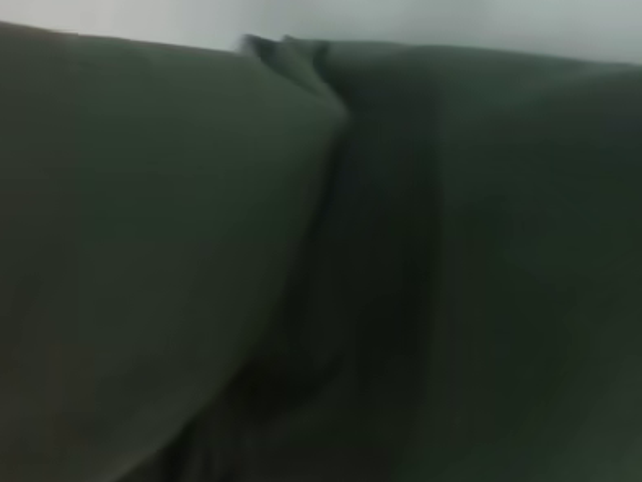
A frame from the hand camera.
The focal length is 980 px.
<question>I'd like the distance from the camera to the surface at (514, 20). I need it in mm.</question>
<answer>About 360 mm</answer>
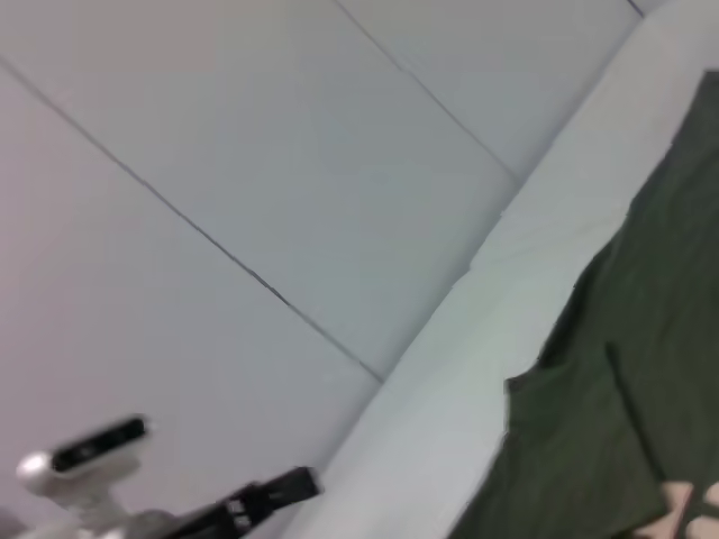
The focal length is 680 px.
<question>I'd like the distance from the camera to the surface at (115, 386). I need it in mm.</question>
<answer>About 845 mm</answer>
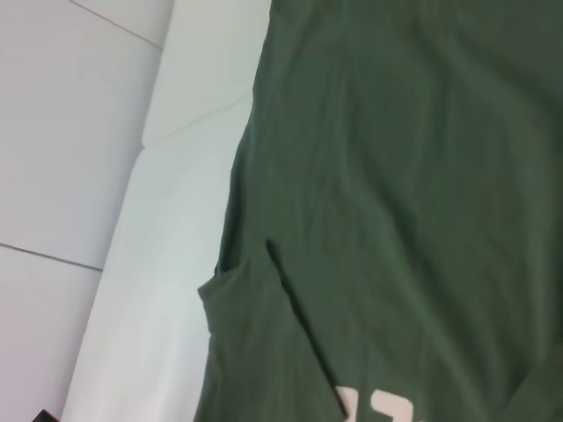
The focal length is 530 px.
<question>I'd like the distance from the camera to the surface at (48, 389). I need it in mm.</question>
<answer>About 800 mm</answer>
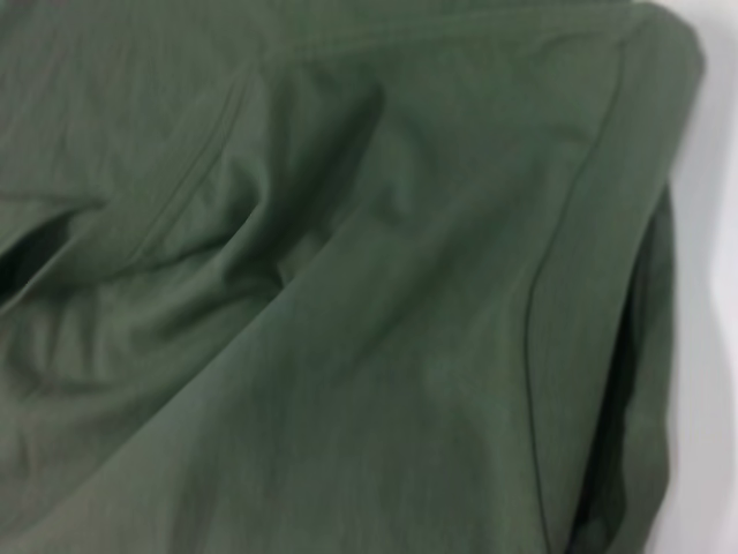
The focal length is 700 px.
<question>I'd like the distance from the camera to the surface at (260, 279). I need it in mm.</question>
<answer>About 295 mm</answer>
